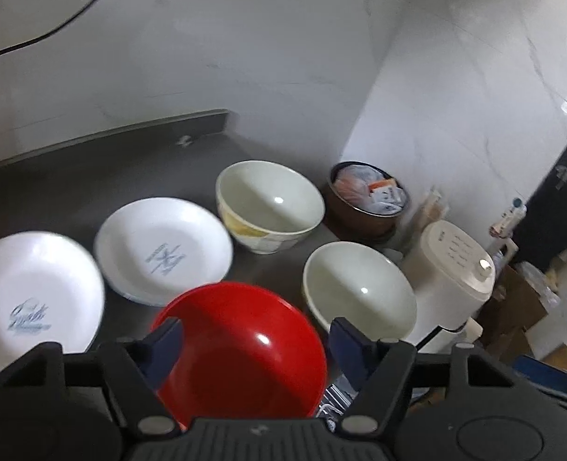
depth of the red bowl at (x=247, y=349) Answer: 35.2 cm
How far is it from the red bowl at (x=247, y=349) over to the grey worktop at (x=65, y=172)? Answer: 41.3 cm
Guess how far the spot at pixel (x=185, y=3) is from the lens. Answer: 44.6 cm
